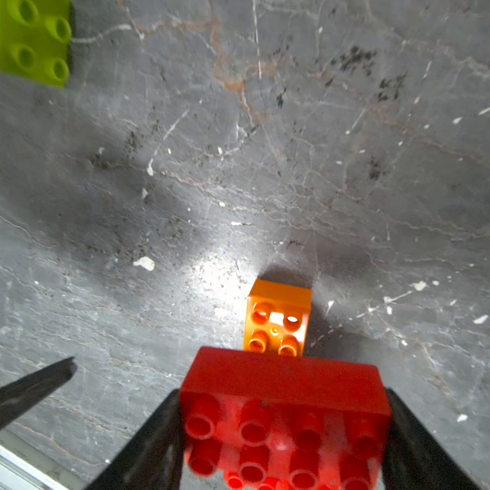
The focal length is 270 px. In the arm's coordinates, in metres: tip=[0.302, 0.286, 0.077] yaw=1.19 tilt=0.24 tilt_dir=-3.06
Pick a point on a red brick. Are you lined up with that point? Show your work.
Red brick: at (283, 377)
Where the gripper would land: (287, 402)
Error right in the image ≈ -0.001 m
Error up in the image ≈ 0.013 m
Image right, in the arm's axes = (cos(yaw), sin(yaw)) = (cos(1.19), sin(1.19)) = (0.372, 0.928)
Image up, in the arm's axes = (-sin(yaw), cos(yaw)) = (-0.928, 0.372)
Move = error right × image right + error up × image up = -0.001 × (0.372, 0.928) + 0.013 × (-0.928, 0.372) = (-0.012, 0.004) m
Target = tip + move = (0.302, 0.286) + (-0.012, 0.004) = (0.290, 0.290) m
Length of the move = √((-0.012)² + 0.004²) = 0.013 m
Lined up (within 0.02 m)? 0.013 < 0.02, so yes
